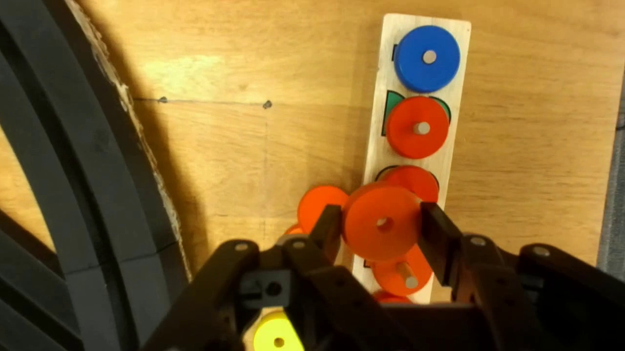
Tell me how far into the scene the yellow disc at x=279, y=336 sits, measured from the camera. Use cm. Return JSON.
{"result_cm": 24.2}
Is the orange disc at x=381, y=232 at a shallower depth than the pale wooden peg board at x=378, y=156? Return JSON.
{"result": true}
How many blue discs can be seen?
Just one
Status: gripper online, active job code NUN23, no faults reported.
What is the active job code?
NUN23
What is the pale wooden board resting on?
The pale wooden board is on the wooden tabletop.
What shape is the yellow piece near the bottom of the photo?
Round, like a disc
